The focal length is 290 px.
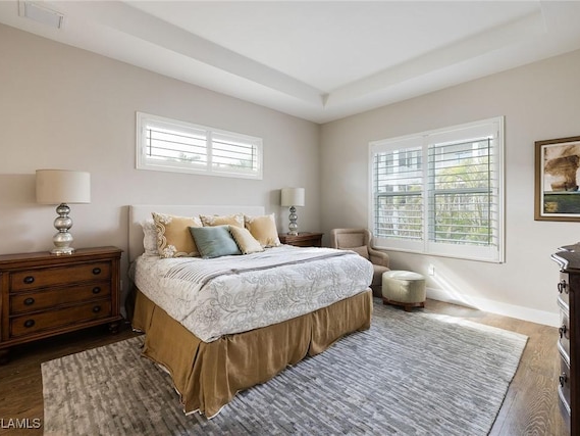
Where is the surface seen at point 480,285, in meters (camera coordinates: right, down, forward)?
(2.32, 0.82, 3.46)

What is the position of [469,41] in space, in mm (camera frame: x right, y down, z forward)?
(1871, -1836, 2971)

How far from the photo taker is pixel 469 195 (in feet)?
11.6

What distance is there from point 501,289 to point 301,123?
148 inches

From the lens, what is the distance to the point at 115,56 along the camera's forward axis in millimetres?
3056

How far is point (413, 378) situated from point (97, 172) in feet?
11.2

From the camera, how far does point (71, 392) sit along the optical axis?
6.33 feet

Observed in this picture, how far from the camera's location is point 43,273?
2.43m

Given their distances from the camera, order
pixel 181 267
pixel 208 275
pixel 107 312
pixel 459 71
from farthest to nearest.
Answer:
pixel 459 71 > pixel 107 312 > pixel 181 267 > pixel 208 275

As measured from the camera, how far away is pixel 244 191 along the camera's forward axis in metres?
4.23

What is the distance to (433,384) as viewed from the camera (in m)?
1.99

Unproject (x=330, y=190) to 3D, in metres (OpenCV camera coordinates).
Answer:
(0.73, -0.49, 5.16)

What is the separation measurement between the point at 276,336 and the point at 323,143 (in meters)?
3.93

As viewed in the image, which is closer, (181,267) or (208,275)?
(208,275)

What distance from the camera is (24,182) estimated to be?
2651 millimetres

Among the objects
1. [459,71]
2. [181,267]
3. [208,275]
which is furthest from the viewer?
[459,71]

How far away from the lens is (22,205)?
8.69 feet

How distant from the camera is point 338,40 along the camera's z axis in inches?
119

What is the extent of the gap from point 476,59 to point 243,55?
2.55 m

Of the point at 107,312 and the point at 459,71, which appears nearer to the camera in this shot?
the point at 107,312

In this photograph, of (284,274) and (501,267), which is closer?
(284,274)

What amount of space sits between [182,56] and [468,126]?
11.1 ft

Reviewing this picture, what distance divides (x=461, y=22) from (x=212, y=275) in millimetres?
3180
